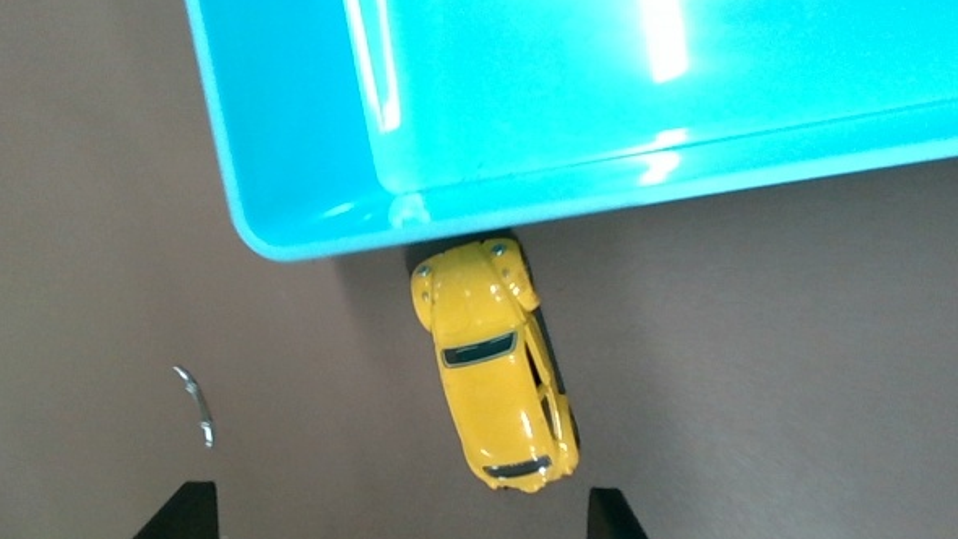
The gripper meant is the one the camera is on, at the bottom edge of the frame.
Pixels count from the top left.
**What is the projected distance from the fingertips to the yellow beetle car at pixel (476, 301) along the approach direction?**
That'd be 3.2 inches.

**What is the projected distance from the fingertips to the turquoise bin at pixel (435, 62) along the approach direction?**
That'd be 3.9 inches.

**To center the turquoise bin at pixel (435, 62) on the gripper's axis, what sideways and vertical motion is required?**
You'd move 0.3 inches to the right and 5.6 inches up.

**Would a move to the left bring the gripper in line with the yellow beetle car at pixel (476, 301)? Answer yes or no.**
No.

